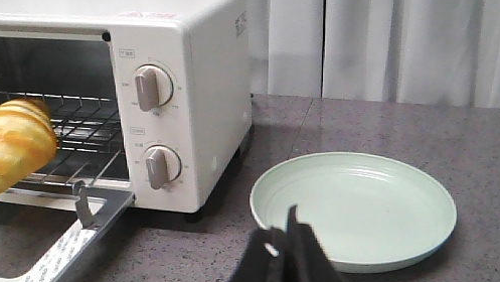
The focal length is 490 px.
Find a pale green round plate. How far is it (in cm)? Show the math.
Location: (378, 216)
Edge pixels: (253, 212), (456, 212)
Size in the image = 456 - 253 = 203 px
True size ~ 18.9 cm
Distance = focal length * true size / size in the image = 490 * 18.9 / 203 = 45.6 cm
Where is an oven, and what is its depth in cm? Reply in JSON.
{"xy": [139, 67], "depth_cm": 40.9}
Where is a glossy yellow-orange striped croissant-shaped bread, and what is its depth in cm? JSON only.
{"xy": [7, 143], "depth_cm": 41.5}
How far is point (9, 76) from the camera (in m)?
0.661
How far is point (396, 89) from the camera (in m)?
0.792
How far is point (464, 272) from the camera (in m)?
0.427
